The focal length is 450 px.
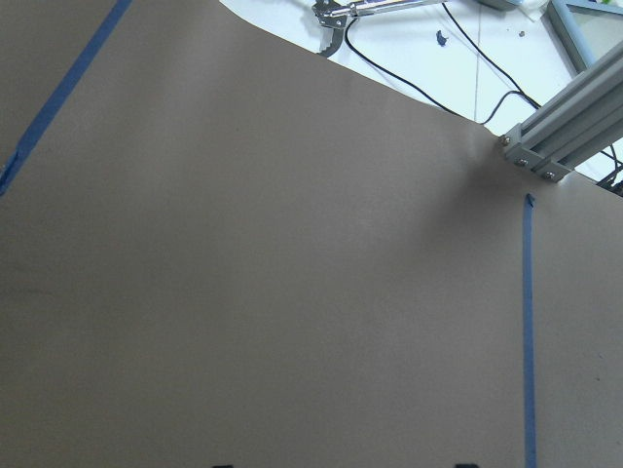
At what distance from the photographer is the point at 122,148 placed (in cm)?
31.6

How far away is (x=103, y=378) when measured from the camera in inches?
10.08

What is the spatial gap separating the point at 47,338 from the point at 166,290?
70 millimetres

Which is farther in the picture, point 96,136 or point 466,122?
point 466,122

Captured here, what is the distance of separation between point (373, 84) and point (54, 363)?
0.344 m

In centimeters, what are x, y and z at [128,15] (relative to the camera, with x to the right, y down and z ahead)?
(-14.7, -17.8, 36.3)

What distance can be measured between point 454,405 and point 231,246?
0.194 metres

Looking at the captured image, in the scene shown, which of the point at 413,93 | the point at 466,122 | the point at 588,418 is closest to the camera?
the point at 588,418

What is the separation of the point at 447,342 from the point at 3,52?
381mm

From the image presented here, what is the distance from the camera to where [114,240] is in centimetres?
28.9

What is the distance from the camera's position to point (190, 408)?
0.265 meters

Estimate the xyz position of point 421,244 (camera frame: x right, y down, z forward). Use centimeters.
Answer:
(9.0, 0.6, 37.2)

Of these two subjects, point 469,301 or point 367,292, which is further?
point 469,301

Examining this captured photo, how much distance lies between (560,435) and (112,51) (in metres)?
0.450

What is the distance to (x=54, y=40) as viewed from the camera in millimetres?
331

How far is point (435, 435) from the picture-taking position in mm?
307

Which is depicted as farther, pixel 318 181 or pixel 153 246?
pixel 318 181

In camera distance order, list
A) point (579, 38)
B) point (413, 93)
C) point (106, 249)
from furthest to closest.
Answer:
1. point (579, 38)
2. point (413, 93)
3. point (106, 249)

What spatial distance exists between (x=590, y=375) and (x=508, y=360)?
8.5cm

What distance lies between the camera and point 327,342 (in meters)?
0.307

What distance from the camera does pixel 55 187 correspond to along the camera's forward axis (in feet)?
0.949

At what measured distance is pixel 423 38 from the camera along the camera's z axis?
67.3cm

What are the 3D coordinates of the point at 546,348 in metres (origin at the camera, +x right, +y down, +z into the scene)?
(0.194, 0.092, 0.374)
